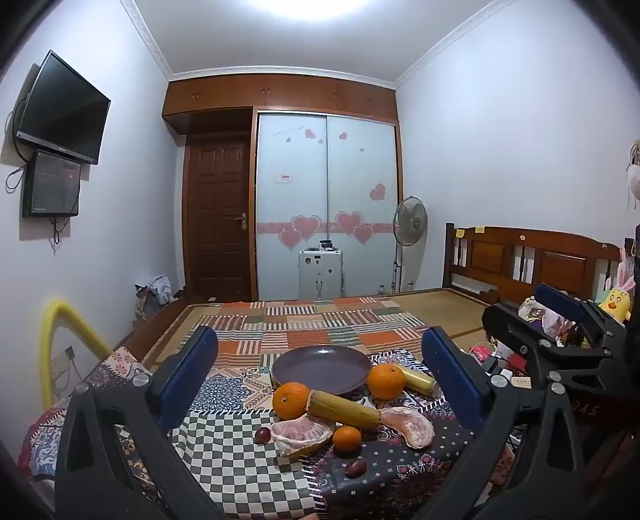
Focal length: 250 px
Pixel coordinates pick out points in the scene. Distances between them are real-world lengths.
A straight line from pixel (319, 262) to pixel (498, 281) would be 1.38 meters long.
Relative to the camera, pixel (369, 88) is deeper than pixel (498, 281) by 1.00 meters.
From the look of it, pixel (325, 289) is 2.04 meters from the camera.
